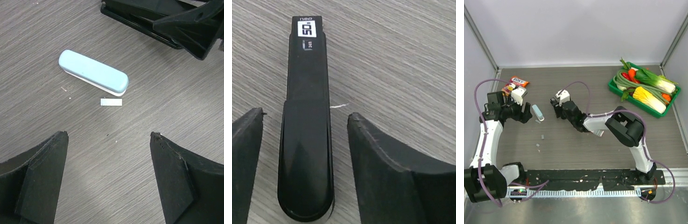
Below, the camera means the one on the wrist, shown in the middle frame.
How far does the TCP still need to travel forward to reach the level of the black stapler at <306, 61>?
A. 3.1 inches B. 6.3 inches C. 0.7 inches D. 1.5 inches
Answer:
D. 1.5 inches
